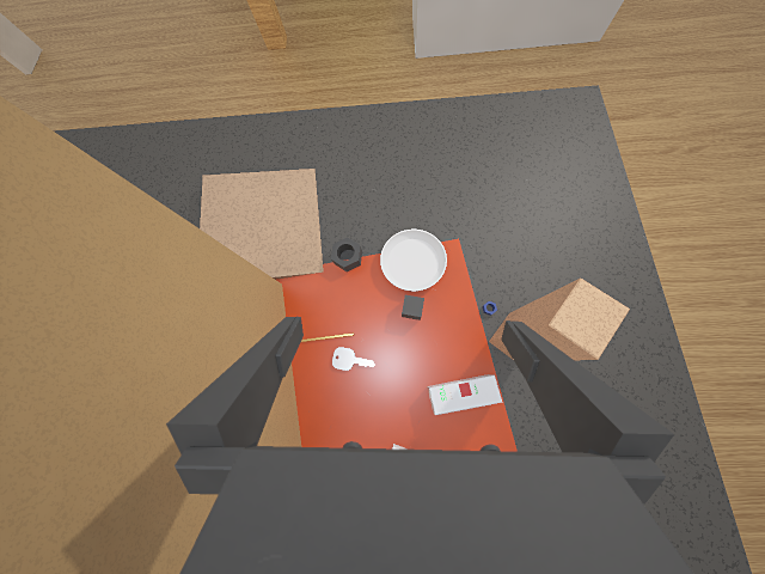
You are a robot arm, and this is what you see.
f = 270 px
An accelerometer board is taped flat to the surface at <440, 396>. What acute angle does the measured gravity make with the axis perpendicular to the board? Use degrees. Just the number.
0
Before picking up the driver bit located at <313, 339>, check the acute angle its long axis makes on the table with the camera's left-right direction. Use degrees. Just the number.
7
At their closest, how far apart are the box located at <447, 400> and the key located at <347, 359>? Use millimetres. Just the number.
58
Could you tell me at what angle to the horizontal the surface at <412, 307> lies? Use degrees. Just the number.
1
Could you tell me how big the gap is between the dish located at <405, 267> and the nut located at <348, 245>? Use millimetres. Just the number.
24
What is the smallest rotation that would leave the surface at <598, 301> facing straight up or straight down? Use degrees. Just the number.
0
